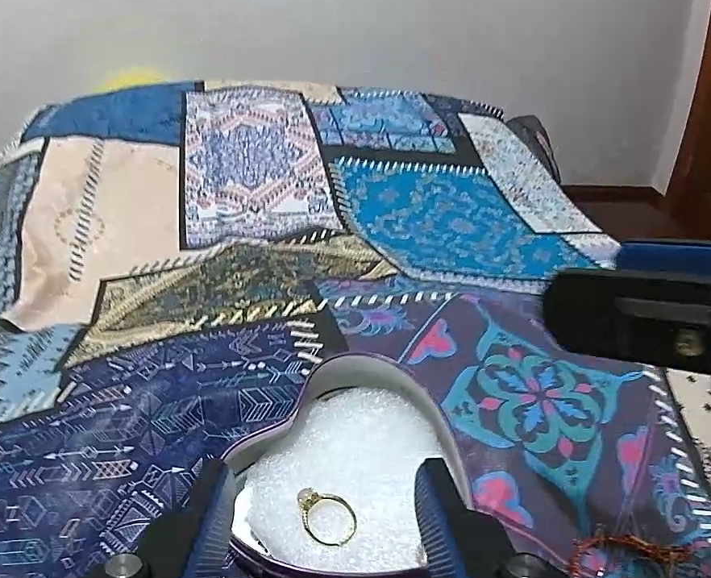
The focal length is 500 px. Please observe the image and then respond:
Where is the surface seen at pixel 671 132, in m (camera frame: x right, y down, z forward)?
(1.403, -0.734, 1.805)

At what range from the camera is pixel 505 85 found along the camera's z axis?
4.959 feet

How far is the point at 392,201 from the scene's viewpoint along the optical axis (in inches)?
22.31

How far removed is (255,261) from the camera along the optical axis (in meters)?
0.372

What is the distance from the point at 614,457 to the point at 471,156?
20.51 inches

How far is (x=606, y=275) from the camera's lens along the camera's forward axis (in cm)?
9.6

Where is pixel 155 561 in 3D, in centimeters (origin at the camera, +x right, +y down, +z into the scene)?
(-3.4, 4.6, 7.0)

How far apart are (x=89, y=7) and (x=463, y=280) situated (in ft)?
3.970

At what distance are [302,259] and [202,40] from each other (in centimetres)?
107.1

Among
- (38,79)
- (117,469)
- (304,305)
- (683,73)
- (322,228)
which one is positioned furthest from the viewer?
(683,73)

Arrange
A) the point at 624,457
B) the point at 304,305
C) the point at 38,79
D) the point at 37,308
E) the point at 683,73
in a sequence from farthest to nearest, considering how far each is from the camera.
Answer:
the point at 683,73 > the point at 38,79 > the point at 37,308 > the point at 304,305 > the point at 624,457

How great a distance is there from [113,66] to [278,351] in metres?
1.226

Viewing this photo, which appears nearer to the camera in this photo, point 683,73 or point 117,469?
point 117,469

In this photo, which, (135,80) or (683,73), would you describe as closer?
(135,80)

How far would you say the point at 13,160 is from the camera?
0.462 m

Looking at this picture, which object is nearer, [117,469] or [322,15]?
[117,469]

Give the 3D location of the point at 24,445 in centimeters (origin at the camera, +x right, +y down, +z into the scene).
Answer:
(-15.8, 7.1, 19.0)

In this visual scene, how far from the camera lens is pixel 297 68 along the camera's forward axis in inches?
51.01

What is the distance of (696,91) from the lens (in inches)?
63.22

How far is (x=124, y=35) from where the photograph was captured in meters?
1.073

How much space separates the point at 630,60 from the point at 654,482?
1.914 meters

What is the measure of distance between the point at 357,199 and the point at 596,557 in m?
0.447

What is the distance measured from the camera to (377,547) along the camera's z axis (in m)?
0.163
